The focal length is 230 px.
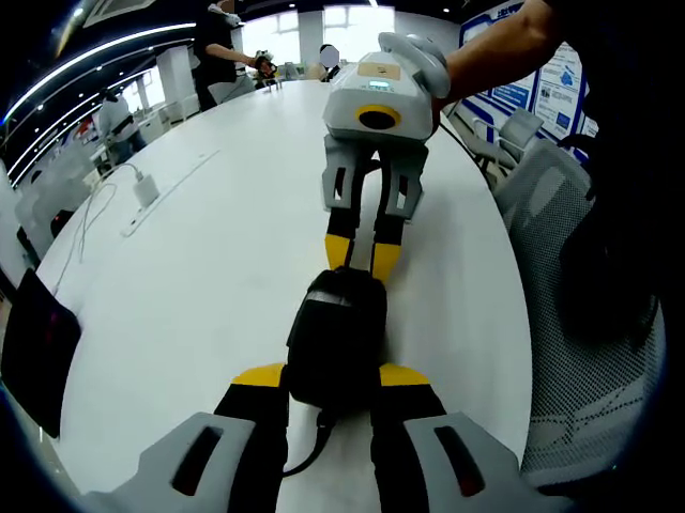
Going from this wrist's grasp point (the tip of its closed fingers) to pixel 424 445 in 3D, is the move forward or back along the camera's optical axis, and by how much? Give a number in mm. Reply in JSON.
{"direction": "back", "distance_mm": 70}

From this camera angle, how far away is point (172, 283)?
0.707ft

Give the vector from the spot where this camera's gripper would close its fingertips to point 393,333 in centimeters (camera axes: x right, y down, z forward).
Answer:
(4.6, 0.4, 7.2)

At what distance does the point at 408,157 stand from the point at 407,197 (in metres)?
0.03

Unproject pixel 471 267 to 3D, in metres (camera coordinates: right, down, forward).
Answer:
(0.156, 0.006, 0.230)

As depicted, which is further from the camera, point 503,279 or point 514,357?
point 503,279

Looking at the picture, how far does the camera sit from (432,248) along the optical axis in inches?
9.74

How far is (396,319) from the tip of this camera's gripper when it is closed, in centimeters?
9.6

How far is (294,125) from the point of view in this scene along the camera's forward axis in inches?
20.80

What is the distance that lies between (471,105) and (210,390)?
444.5 centimetres

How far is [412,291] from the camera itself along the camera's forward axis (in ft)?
0.70

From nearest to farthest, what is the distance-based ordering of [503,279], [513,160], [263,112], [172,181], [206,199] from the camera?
[503,279] → [206,199] → [172,181] → [263,112] → [513,160]

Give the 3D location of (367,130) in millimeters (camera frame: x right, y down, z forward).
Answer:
(22, -92, 138)

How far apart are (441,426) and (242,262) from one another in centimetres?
23.4

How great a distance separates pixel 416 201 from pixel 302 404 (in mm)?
184

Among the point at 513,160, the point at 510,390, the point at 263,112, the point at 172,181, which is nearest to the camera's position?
the point at 510,390

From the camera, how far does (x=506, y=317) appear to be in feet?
0.62

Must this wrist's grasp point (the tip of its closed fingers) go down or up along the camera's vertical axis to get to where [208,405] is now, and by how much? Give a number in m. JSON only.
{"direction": "down", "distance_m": 0.063}

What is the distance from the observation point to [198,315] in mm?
193

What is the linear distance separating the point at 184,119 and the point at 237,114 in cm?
506.2

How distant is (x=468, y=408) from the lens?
141 mm

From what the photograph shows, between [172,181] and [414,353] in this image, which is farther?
[172,181]

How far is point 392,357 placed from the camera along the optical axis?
0.17 metres

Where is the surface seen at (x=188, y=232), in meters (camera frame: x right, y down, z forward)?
(-0.207, -0.042, 0.268)

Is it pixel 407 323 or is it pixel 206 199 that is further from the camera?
pixel 206 199

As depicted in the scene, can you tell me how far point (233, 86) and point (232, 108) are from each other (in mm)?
504

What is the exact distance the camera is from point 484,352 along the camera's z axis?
171 mm
